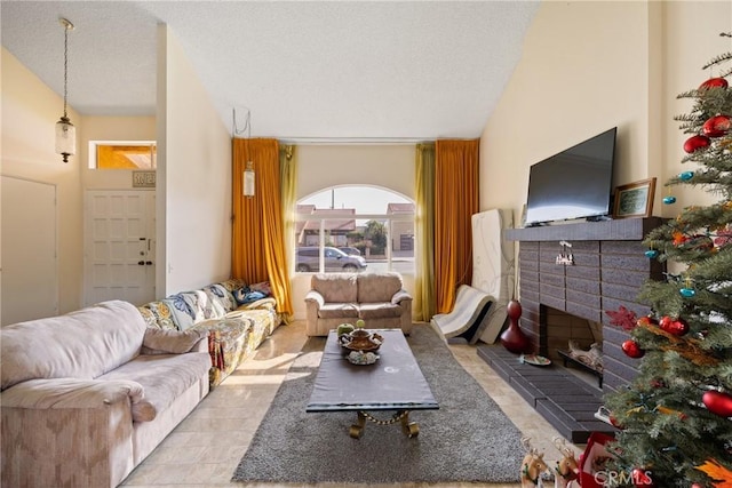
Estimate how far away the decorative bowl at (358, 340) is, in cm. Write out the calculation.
Opposite edges: (338, 338), (383, 341)
Real size ≈ 35.6 cm
Size in the image = sqrt((383 - 338)^2 + (341 - 338)^2) = 45 px
Focal length ≈ 330 px
Depth = focal length * real size / size in the image = 330 * 35.6 / 45 = 261.1 cm
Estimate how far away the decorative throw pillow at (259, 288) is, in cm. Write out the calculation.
Opposite edges: (249, 286), (272, 294)
Real size ≈ 36.5 cm
Size in the image = sqrt((272 - 249)^2 + (294 - 286)^2) = 24 px
Depth = focal length * real size / size in the image = 330 * 36.5 / 24 = 501.9 cm
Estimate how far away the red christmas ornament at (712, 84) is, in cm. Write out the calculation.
Opposite edges: (699, 86), (728, 85)
Real size ≈ 10.1 cm
Size in the image = sqrt((728 - 699)^2 + (86 - 85)^2) = 29 px
Depth = focal length * real size / size in the image = 330 * 10.1 / 29 = 114.9 cm
